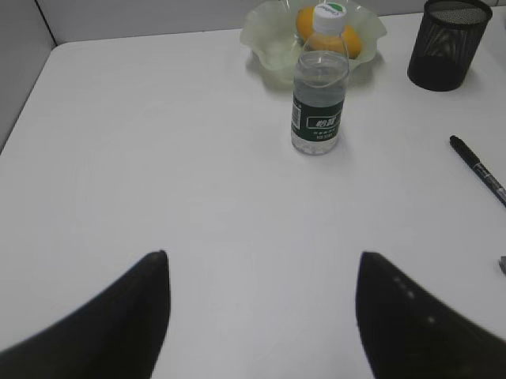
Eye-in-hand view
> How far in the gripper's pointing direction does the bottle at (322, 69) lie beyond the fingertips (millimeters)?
310 millimeters
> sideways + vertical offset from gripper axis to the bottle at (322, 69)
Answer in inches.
2.6 inches to the right / 1.4 inches up
